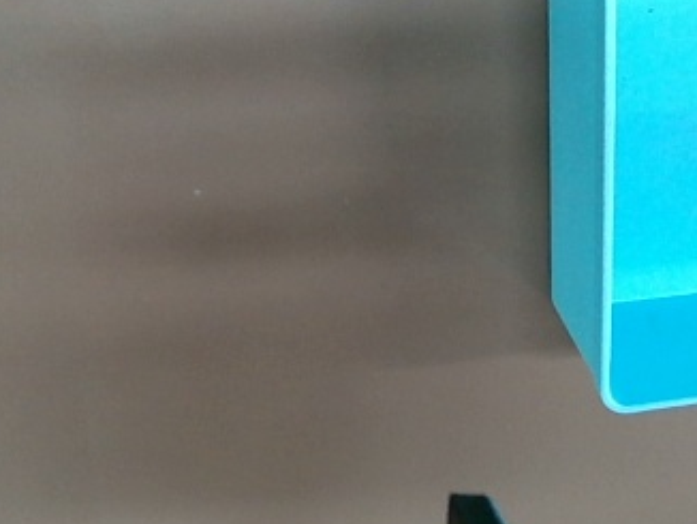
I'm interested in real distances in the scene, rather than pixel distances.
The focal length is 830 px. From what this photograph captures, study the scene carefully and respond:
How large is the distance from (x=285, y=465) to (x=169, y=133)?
0.234 m

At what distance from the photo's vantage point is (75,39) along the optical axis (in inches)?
17.01

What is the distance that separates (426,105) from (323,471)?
250 millimetres

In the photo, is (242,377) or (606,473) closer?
(242,377)

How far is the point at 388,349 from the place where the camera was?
0.527 metres

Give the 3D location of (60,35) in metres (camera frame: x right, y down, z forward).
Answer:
(-0.156, -0.123, 0.430)

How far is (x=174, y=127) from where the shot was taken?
1.500ft

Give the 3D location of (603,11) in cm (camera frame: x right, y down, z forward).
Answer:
(11.3, -11.2, 37.5)

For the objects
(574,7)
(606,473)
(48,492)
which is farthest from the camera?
(606,473)

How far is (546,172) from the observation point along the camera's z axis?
0.494 metres

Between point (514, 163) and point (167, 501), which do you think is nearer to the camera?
point (514, 163)

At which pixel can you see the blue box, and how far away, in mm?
[578,58], 417 mm

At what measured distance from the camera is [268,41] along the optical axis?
446 mm

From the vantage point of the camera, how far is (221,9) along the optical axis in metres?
0.436

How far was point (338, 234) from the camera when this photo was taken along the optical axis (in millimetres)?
494

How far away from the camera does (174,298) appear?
0.497 meters

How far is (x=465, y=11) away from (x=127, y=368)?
29.3 centimetres

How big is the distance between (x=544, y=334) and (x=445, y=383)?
0.225 feet
